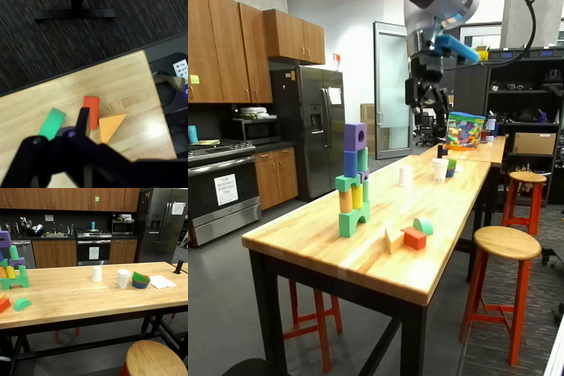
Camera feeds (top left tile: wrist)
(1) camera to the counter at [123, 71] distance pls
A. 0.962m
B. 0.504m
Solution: B. 0.504m
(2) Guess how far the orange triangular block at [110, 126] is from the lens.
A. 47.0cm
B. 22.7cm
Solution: A. 47.0cm
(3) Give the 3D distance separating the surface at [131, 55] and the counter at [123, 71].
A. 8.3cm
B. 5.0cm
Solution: B. 5.0cm
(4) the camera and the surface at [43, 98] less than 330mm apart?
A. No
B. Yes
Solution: A. No
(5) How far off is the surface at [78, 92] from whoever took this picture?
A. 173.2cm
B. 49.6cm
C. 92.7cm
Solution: B. 49.6cm
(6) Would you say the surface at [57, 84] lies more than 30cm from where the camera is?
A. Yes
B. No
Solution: A. Yes
